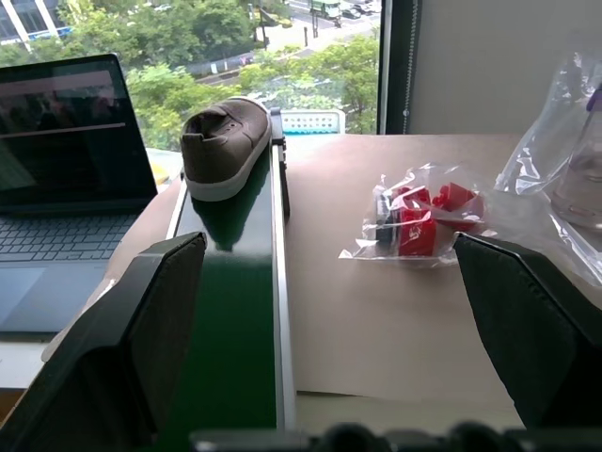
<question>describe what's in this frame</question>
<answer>A shoe sits on a narrow green conveyor-like strip between a laptop and some plastic-bagged items, with a window behind and dark gripper jaws in the foreground.</answer>
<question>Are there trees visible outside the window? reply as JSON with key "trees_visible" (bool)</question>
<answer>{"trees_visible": true}</answer>
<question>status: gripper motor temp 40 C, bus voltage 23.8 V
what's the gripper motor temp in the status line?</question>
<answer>The gripper motor temp is 40 C.</answer>
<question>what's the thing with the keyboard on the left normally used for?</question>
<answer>computing, typing and viewing a screen</answer>
<question>Identify whichever of the shoe @ <224, 147> and point <551, 99> lies farther from the camera.</question>
<answer>Point <551, 99>.</answer>
